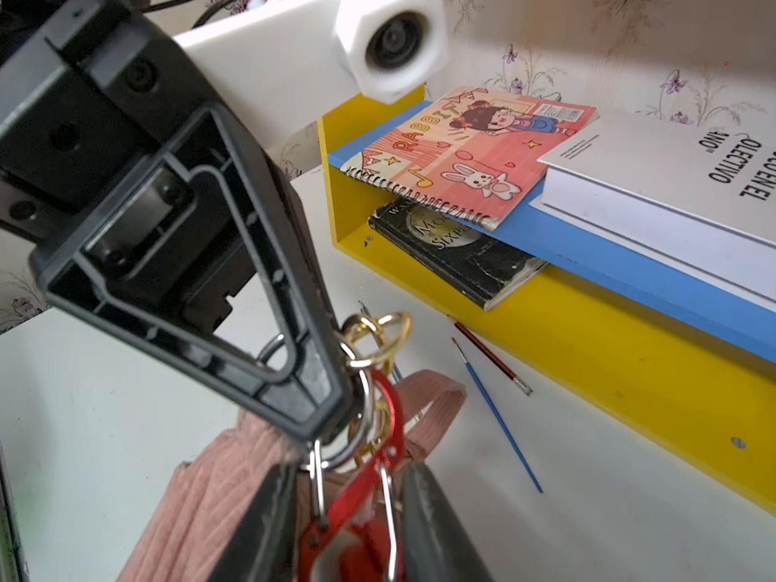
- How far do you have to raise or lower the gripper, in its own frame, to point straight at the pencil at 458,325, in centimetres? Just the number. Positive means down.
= 19.9
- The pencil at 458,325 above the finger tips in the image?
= yes
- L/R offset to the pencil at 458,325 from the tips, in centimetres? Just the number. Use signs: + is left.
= -13.2
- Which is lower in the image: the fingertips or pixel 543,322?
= the fingertips
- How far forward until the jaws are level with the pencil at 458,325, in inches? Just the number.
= 13.0
